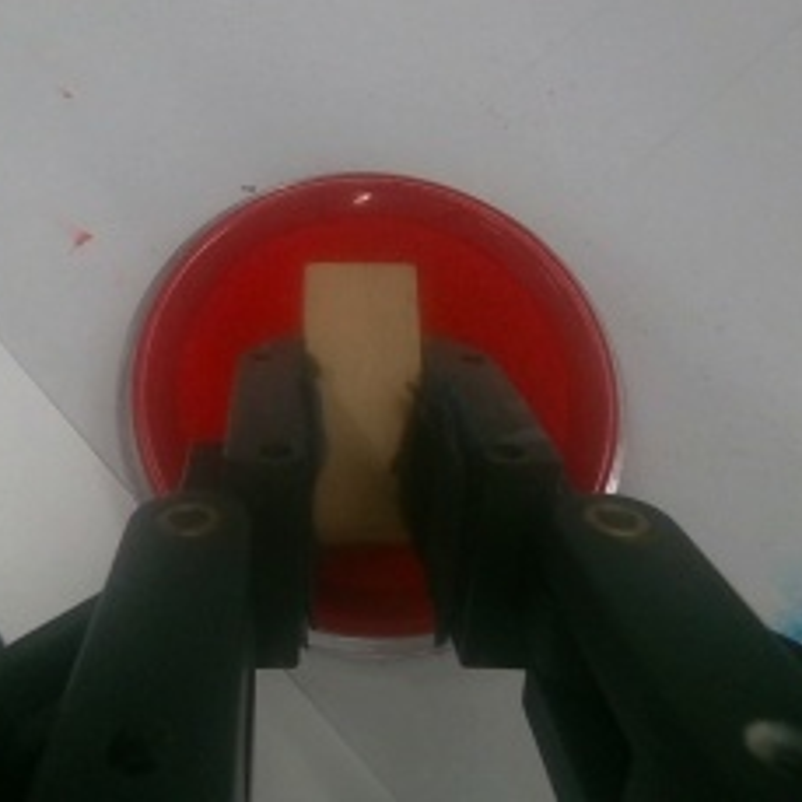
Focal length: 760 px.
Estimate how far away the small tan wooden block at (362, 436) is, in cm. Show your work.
Physical size ≈ 3.6 cm
Endpoints: (362, 264), (362, 541)
Size in the image = 541 - 264 = 277 px
Distance from the camera = focal length * physical size / size in the image = 760 * 3.6 / 277 = 9.9 cm
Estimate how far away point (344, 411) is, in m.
0.098
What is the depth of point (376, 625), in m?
0.105
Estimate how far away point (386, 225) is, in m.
0.129
